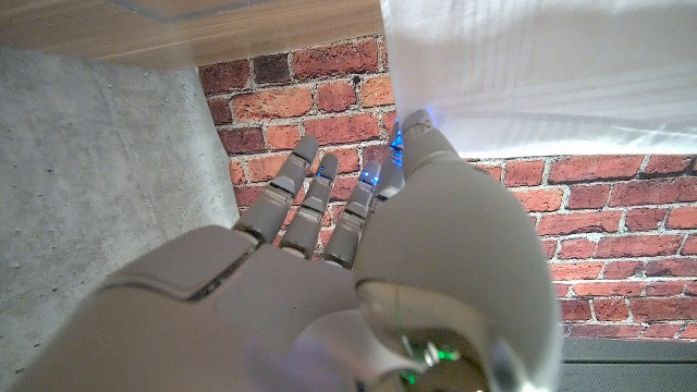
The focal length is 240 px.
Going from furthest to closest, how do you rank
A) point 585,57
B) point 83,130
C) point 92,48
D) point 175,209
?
point 175,209, point 83,130, point 92,48, point 585,57

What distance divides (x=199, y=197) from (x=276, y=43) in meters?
0.42

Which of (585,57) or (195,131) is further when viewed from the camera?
(195,131)

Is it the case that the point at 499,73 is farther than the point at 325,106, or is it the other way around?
the point at 325,106

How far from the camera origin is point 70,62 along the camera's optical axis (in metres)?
0.39

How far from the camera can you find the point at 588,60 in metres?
0.13

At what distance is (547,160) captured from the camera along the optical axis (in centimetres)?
55.7

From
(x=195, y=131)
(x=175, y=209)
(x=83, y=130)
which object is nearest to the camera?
(x=83, y=130)

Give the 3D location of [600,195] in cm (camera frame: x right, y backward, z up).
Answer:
(59.1, -57.8, 1.9)

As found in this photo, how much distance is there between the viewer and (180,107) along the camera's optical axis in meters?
0.60

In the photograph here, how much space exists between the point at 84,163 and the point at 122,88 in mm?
159

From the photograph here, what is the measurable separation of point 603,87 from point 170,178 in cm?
70.9

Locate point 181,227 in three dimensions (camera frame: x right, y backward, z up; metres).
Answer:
(-0.413, -0.584, -0.051)

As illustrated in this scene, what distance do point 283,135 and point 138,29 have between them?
11.81 inches

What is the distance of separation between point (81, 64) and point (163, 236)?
315mm

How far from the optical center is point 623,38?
12.5 cm

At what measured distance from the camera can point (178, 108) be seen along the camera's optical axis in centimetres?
59.8

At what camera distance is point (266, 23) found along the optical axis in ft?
1.19

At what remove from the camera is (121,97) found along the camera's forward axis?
46.8cm

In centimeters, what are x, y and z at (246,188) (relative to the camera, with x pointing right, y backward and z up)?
(-28.5, -65.2, 3.8)

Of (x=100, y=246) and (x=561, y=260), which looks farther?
(x=561, y=260)

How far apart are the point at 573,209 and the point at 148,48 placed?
93.2 centimetres

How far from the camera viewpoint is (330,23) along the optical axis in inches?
15.73
